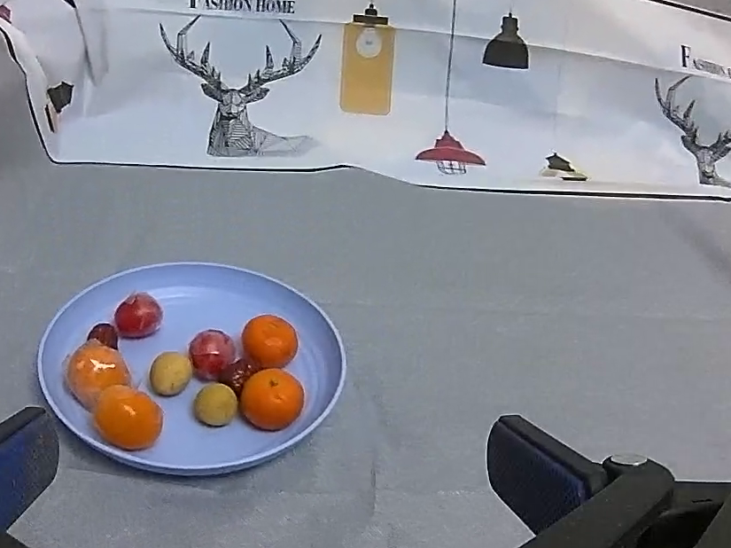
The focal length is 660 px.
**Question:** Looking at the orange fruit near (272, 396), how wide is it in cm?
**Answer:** Side to side, the width of the orange fruit near (272, 396) is about 3.8 cm.

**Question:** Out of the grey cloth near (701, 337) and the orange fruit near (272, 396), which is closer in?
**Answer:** Of the two, the grey cloth near (701, 337) and the orange fruit near (272, 396), the one nearest the camera is the orange fruit.

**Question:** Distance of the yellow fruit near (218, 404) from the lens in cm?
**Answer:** The picture puts the yellow fruit near (218, 404) at a depth of 39.3 cm.

